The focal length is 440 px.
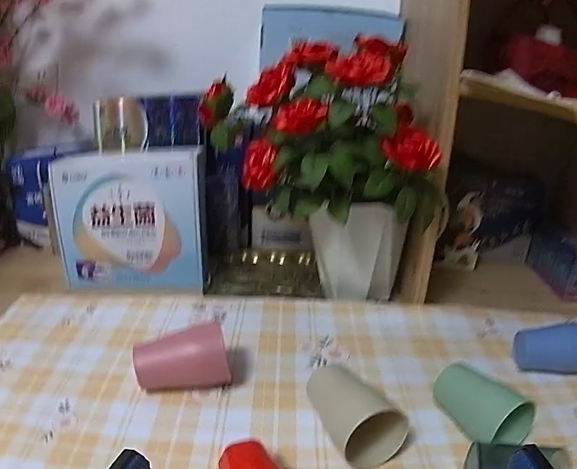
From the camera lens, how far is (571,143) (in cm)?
85.8

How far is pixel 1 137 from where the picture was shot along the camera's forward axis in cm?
92.4

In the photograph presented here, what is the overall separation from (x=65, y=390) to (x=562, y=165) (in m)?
1.068

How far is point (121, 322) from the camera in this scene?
610 mm

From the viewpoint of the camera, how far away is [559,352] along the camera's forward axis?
492 mm

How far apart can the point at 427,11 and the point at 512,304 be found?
550mm

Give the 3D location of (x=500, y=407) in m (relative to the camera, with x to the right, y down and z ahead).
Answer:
(0.204, 0.160, 0.366)

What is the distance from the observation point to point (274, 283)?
0.793 metres

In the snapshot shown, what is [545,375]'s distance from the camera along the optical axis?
0.511 metres

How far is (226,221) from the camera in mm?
876

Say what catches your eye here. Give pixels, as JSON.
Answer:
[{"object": "red flowers", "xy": [345, 126]}]

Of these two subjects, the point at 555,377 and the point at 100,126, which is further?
the point at 100,126

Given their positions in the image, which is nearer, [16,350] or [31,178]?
[16,350]

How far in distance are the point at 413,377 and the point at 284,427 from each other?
0.597ft

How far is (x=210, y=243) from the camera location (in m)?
0.882

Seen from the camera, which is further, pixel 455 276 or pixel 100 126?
pixel 455 276

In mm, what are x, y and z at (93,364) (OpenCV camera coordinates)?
(-254, 155, 514)

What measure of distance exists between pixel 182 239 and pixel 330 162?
32.5cm
